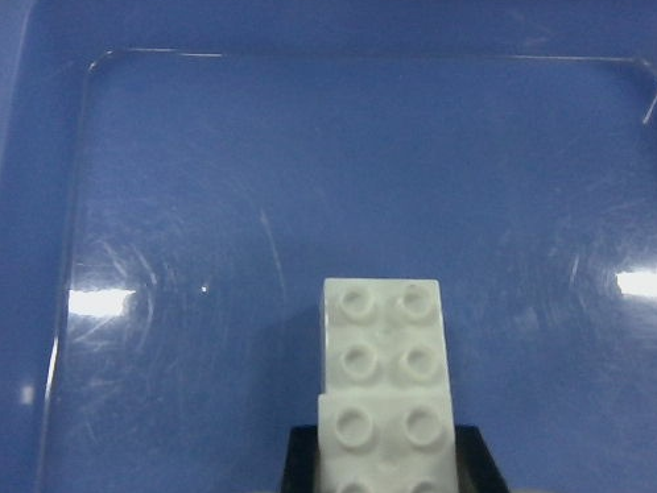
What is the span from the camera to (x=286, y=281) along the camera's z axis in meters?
0.187

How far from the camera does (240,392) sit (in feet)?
0.563

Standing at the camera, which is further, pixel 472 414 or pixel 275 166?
pixel 275 166

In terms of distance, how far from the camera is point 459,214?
20.4 centimetres

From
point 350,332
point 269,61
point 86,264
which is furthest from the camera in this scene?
point 269,61

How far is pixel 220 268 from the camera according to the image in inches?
7.38

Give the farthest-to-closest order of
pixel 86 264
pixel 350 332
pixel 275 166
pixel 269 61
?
pixel 269 61 → pixel 275 166 → pixel 86 264 → pixel 350 332

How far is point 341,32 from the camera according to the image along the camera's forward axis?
22.3cm

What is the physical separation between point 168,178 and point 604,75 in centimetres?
17.0

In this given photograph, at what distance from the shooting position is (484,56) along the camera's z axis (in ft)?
0.772

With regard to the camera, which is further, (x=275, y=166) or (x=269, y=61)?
(x=269, y=61)

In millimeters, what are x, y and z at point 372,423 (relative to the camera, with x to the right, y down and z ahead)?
(10, 41, 143)

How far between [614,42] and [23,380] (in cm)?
23.5

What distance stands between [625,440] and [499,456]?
0.039 meters

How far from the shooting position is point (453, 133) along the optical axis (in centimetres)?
21.8

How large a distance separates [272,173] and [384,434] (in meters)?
0.096

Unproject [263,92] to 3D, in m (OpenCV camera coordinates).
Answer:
(-0.023, -0.055, 0.218)

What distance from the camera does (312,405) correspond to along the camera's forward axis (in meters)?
0.172

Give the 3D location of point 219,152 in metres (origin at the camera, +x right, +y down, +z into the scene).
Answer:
(-0.036, -0.032, 0.206)

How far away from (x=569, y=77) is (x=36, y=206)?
194mm

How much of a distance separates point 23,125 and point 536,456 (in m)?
0.174

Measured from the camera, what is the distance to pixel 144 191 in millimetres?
197

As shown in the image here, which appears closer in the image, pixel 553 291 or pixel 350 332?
pixel 350 332
